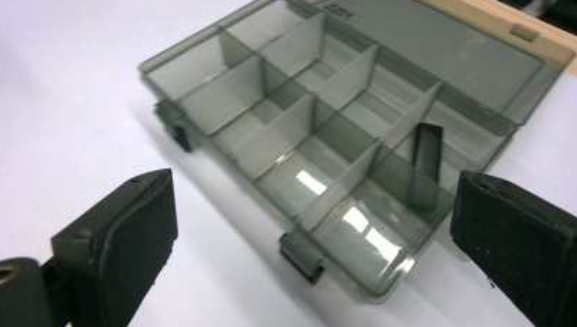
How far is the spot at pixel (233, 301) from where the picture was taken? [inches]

It's roughly 6.6 in from the lens.

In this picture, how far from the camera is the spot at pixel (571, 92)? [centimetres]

It's about 23.8 cm away.

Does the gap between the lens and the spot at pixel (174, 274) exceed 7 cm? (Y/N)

Y.

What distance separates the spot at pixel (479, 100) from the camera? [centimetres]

The camera is 23.2 cm from the spot at pixel (479, 100).

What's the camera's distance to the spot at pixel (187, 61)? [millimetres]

Roughly 220 mm from the viewpoint.

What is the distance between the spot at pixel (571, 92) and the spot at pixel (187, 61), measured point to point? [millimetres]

Roughly 289 mm in a straight line.

